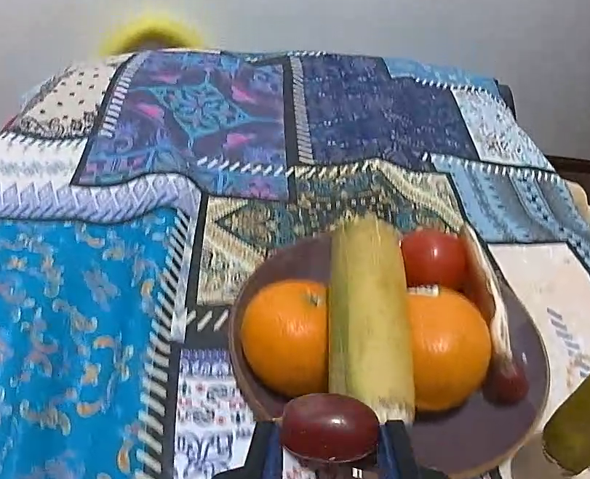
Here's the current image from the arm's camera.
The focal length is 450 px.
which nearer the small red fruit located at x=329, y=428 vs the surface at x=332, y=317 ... the small red fruit located at x=329, y=428
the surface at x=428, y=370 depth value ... 0.200 meters
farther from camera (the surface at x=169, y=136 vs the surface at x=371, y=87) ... the surface at x=371, y=87
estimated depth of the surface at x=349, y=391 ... 0.157 meters
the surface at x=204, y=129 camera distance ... 0.434 meters
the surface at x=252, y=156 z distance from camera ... 0.422 meters
